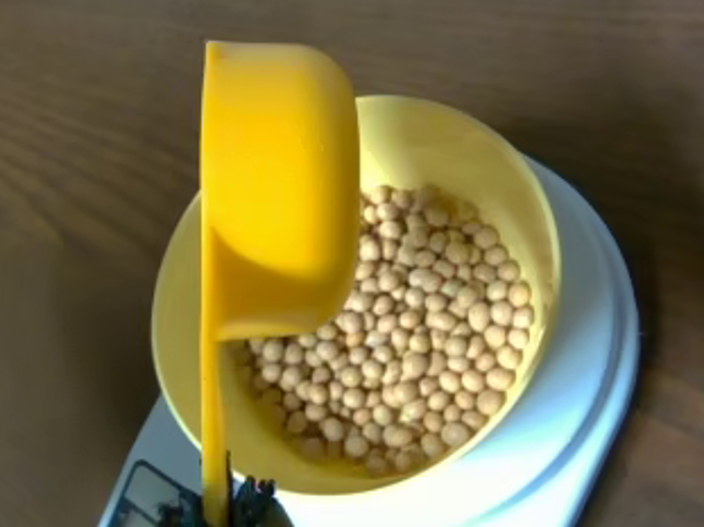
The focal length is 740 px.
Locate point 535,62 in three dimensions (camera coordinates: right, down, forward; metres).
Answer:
(0.069, -0.079, 0.312)

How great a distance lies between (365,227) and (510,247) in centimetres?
4.5

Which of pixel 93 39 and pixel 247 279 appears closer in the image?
pixel 247 279

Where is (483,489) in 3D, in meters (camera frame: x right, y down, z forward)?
(0.037, 0.066, 0.221)

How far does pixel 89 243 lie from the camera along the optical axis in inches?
14.44

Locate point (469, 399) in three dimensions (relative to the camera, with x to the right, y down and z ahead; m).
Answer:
(0.033, 0.039, 0.221)

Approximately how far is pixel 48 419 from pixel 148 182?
13.0 centimetres

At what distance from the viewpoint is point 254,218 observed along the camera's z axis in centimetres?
11.0

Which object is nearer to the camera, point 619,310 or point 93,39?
point 619,310

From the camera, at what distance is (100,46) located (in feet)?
1.398

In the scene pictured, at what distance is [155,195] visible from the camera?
0.362 m

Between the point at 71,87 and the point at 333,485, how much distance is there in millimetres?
322

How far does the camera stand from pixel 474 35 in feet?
1.075

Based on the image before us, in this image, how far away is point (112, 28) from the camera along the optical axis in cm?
42.7

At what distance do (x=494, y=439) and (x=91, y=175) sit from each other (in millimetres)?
264

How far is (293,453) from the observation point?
0.740 ft

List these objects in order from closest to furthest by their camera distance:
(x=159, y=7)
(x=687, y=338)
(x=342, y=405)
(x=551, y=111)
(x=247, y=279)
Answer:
(x=247, y=279) < (x=342, y=405) < (x=687, y=338) < (x=551, y=111) < (x=159, y=7)

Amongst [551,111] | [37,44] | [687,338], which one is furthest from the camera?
[37,44]

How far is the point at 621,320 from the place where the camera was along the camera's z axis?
0.770 ft

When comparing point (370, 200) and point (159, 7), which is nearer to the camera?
point (370, 200)

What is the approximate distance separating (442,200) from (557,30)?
0.112 meters

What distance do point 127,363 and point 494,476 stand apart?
0.179 meters

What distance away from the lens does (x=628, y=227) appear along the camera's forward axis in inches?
10.75
